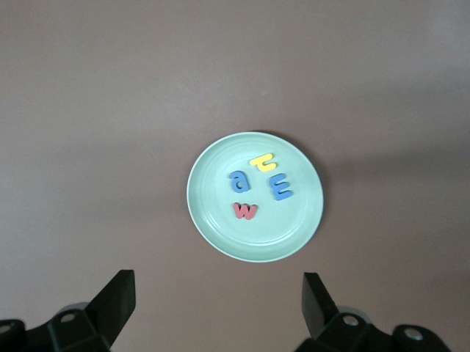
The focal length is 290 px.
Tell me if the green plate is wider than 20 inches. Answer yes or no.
no
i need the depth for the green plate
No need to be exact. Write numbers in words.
seventeen inches
